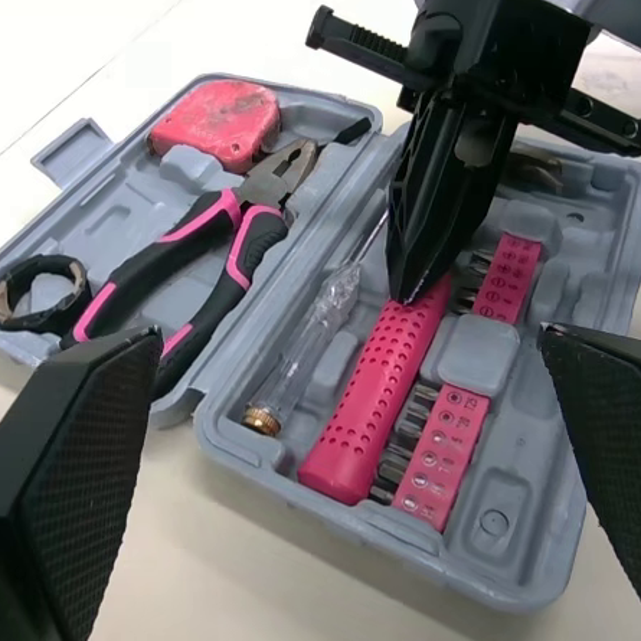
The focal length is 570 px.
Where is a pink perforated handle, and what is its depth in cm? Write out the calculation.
Pixel: (373, 398)
Opposite edges: (355, 369), (407, 394)
Apparent size = √((407 − 355)² + (394 − 369)²) = 58 px
Actual size ≈ 1.9 cm
Distance from the camera = focal length × actual size / apparent size = 570 × 1.9 / 58 = 18.7 cm
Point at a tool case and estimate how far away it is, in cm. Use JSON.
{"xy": [506, 519], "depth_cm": 17.1}
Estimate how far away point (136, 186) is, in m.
0.29
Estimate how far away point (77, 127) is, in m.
0.28
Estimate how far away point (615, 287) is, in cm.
20.5
